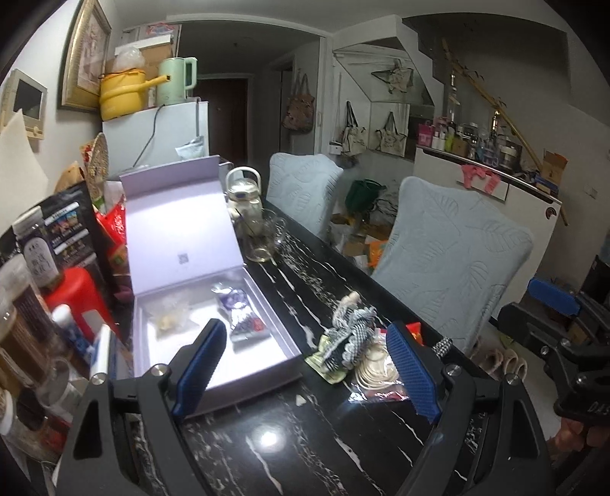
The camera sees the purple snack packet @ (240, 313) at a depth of 35.5 centimeters.
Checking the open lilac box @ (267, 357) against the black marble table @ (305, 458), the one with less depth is the black marble table.
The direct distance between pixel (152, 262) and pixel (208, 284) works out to 11.8 centimeters.
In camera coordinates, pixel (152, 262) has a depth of 36.9 centimeters.
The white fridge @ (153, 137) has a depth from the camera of 76.8 centimeters.
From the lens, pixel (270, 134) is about 309.7 centimeters away.
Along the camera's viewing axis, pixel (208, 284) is 40.8 centimeters out.
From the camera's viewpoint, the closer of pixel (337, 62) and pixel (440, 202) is pixel (440, 202).
